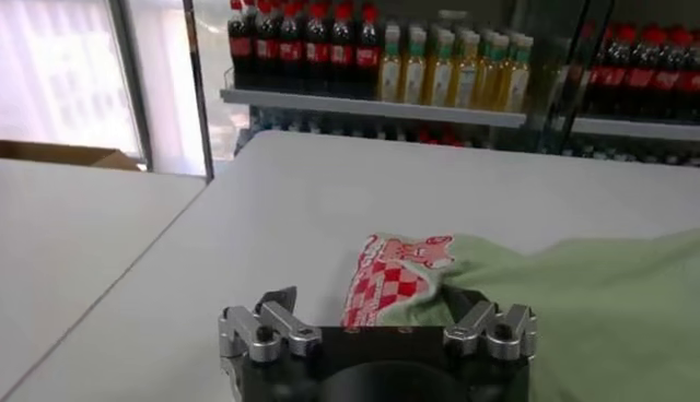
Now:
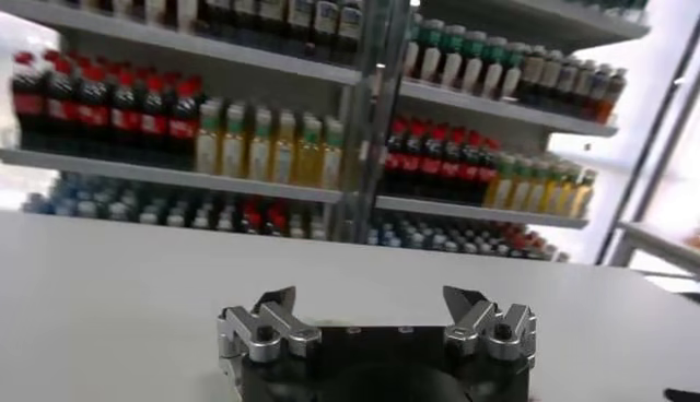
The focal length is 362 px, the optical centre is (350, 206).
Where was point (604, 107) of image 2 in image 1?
out of view
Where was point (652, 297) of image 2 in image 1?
out of view
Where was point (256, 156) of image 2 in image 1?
[438, 80]
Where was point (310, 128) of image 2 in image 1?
[496, 44]
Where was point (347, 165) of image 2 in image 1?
[536, 84]
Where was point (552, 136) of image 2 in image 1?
out of view
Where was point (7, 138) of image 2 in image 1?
[226, 79]
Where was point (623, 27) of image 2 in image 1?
out of view
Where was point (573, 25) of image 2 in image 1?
out of view
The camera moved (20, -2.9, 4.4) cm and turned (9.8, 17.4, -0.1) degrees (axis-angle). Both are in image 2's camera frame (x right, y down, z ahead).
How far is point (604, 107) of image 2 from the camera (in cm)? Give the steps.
Same point in image 1: out of view, so can't triangulate
Depth ≈ 130.5 cm
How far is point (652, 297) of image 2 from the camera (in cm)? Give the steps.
Same point in image 1: out of view, so can't triangulate
Depth ≈ 64.3 cm
